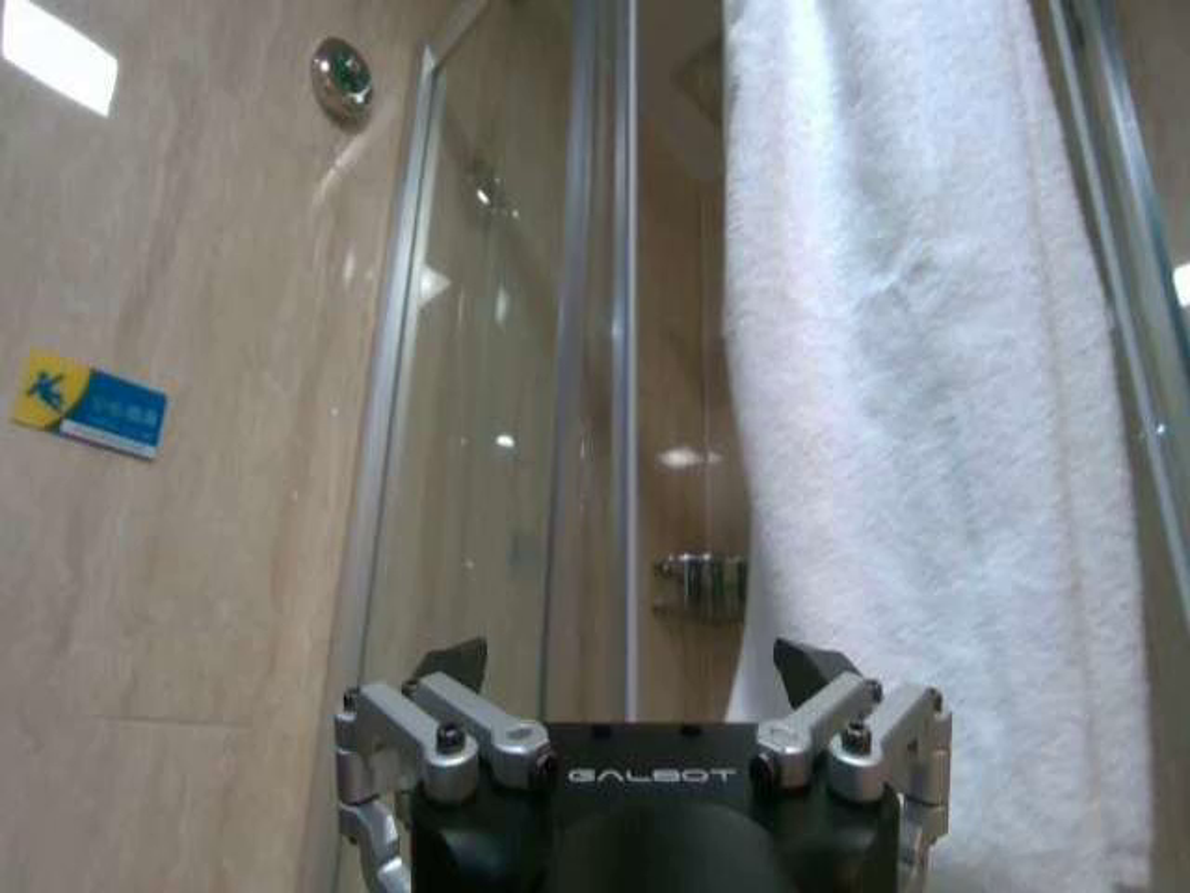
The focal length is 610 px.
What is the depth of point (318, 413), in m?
0.838
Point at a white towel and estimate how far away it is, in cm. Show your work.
Location: (912, 412)
Endpoints: (747, 469), (1119, 419)
Span in pixels = sqrt((1119 - 747)**2 + (469 - 419)**2) = 375 px
Real span ~ 25.0 cm
Depth = focal length * real span / span in pixels = 610 * 25.0 / 375 = 40.7 cm
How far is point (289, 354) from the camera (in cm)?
82.1
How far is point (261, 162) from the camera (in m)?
0.821
